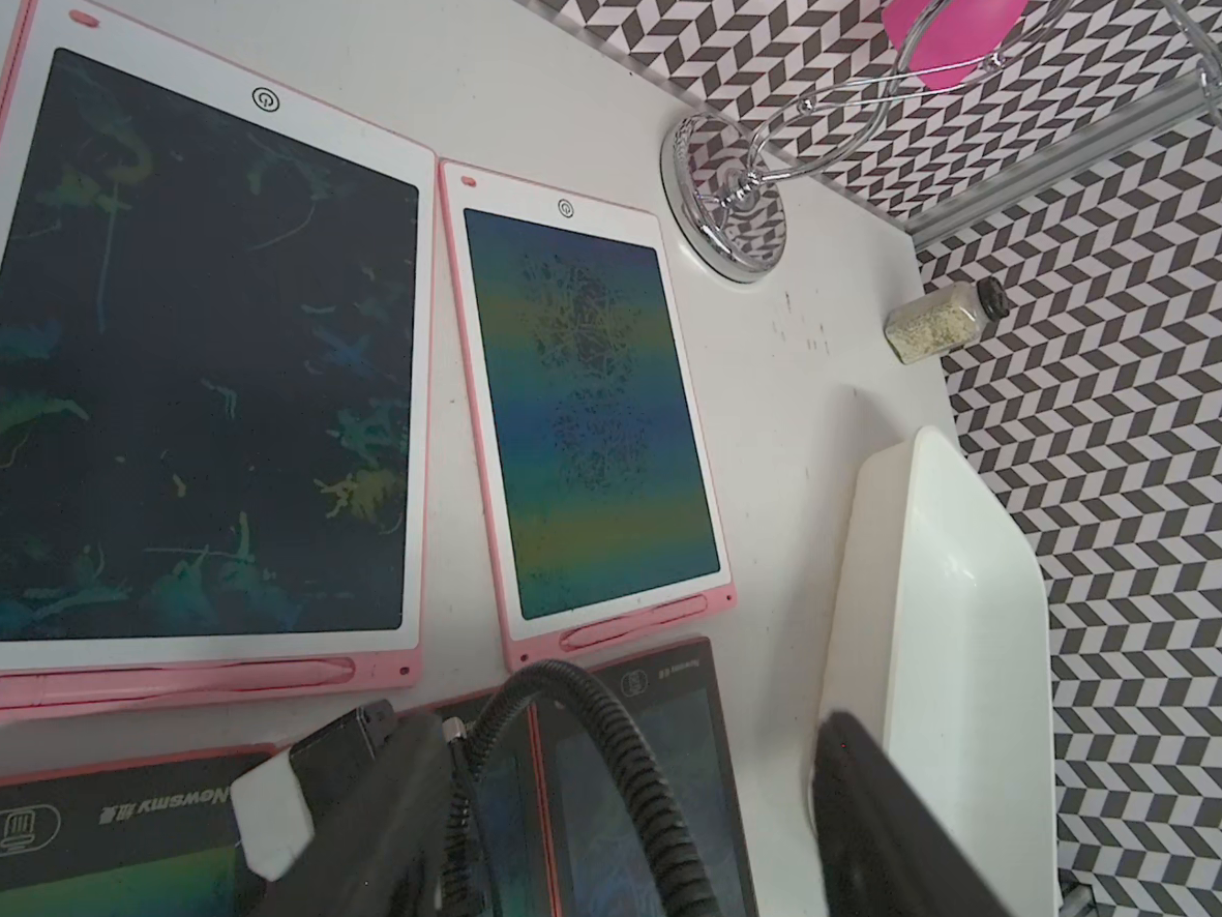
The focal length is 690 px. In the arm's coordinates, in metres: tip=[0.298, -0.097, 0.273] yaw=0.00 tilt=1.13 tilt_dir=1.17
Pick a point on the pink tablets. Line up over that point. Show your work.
Pink tablets: pixel (194, 352)
Going straight down, the gripper lands at: (162, 776)
Error right in the image ~ -0.032 m, ignoring height (the point only appears right of the landing spot because of the viewpoint)
Error up in the image ~ 0.156 m
Image right, in the arm's axes = (cos(yaw), sin(yaw)) = (cos(0.00), sin(0.00)) = (1.000, 0.000)
Image up, in the arm's axes = (-sin(yaw), cos(yaw)) = (0.000, 1.000)
Move = error right * image right + error up * image up = -0.032 * (1.000, 0.000) + 0.156 * (0.000, 1.000) = (-0.032, 0.156) m
New position = tip + move = (0.298, -0.097) + (-0.032, 0.156) = (0.266, 0.059) m
Length of the move = sqrt((-0.032)**2 + 0.156**2) = 0.159 m
Lined up to begin with (within 0.02 m)? 0.159 >= 0.02, so no
